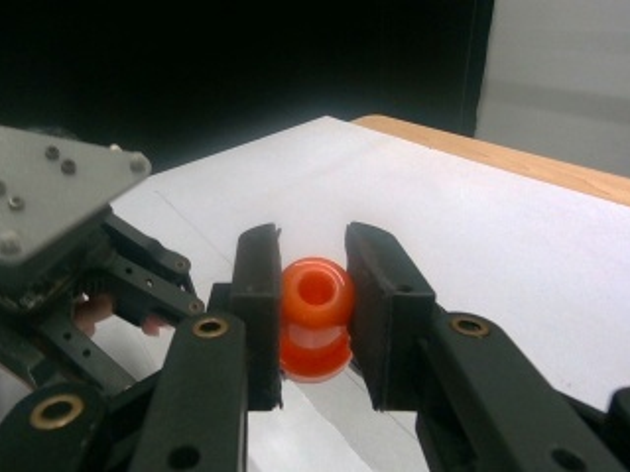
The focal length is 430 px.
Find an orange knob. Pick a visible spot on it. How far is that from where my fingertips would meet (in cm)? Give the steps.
Where the fingertips would meet: at (308, 260), depth ≈ 11.2 cm
Orange knob: at (317, 286), depth ≈ 9.6 cm
Ahead = object depth − fingertip depth = 9.6 − 11.2 = -1.6 cm
Right of the fingertips ≈ 0.1 cm
Down from the fingertips ≈ 0.5 cm
Straight-line distance = √(ahead² + right² + down²) = √((-1.6)² + 0.1² + 0.5²) = 1.7 cm
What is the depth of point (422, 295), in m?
0.07
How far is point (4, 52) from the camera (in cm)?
63.7
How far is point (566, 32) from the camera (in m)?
1.32
